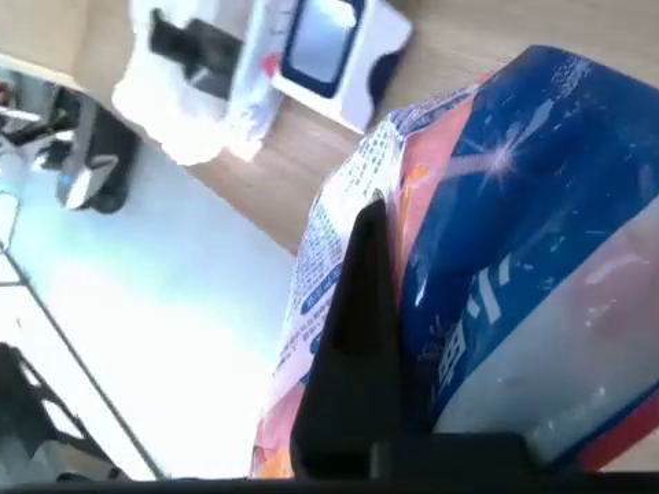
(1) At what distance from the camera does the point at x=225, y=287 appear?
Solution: about 174.4cm
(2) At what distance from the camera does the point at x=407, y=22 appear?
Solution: about 38.3cm
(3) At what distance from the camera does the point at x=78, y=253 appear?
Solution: about 249.1cm
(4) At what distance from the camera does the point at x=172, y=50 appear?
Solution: about 43.2cm
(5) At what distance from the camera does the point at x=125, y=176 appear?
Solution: about 207.5cm
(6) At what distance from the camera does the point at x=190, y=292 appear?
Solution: about 187.0cm
